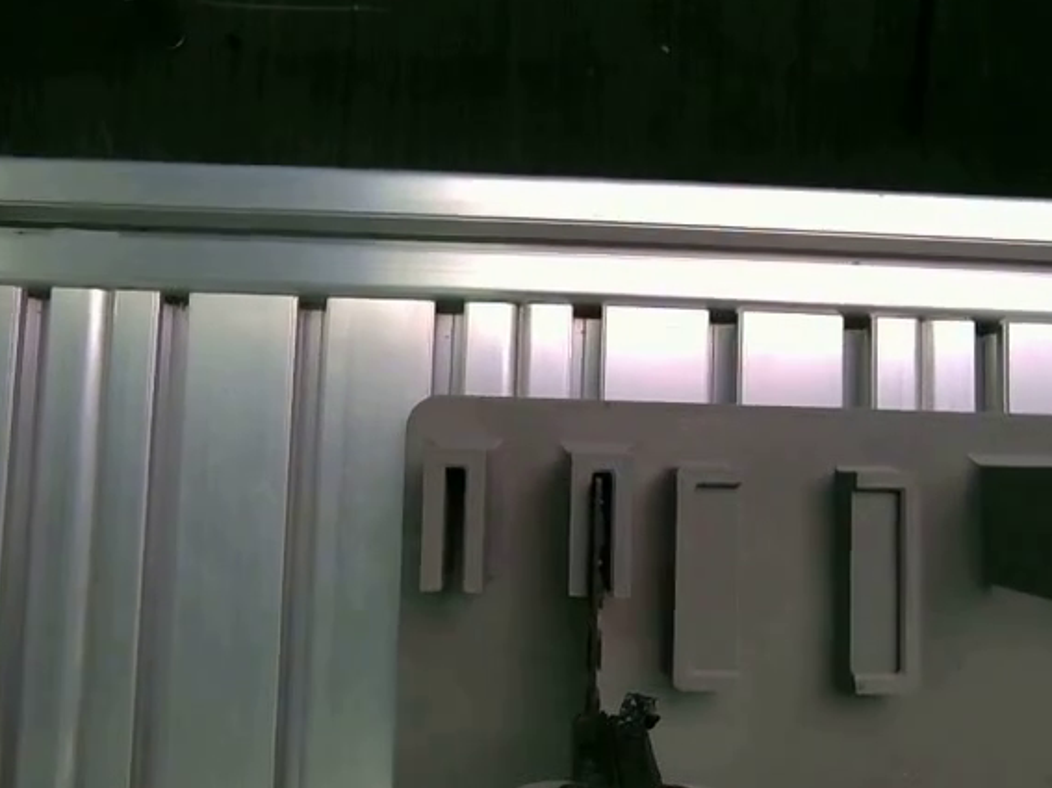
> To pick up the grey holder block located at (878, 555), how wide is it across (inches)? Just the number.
0.8
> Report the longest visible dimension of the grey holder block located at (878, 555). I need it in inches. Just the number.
2.3
